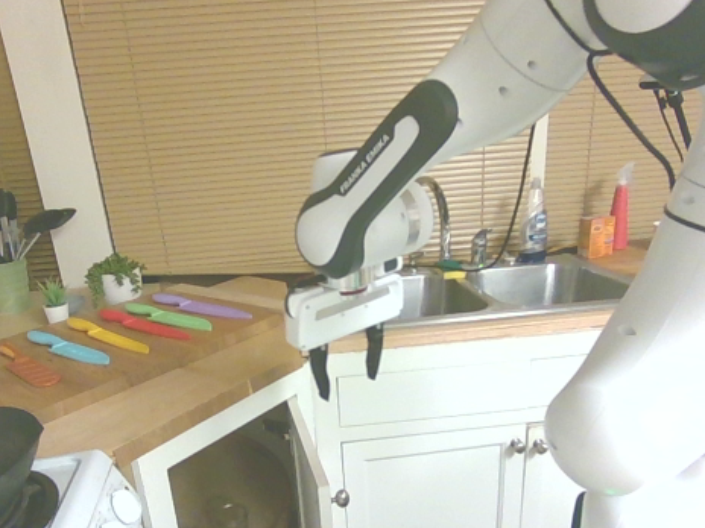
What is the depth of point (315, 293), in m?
0.82
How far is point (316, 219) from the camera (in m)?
0.67
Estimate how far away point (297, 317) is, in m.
0.81
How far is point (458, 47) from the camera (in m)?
0.55
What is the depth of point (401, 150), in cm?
57.7
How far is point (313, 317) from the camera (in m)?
0.83
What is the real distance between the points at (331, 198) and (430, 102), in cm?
14.9
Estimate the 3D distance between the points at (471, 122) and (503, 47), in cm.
6.5
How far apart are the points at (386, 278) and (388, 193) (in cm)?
27.2
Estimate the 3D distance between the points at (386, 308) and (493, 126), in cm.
38.1
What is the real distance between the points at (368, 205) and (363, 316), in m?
0.28
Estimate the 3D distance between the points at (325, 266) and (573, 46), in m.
0.32
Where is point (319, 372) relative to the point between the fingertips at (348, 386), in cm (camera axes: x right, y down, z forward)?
-4.5, -2.3, -4.8
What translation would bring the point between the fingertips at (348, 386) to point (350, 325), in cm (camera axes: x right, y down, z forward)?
-0.1, -9.1, -6.5
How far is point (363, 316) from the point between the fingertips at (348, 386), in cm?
12.0
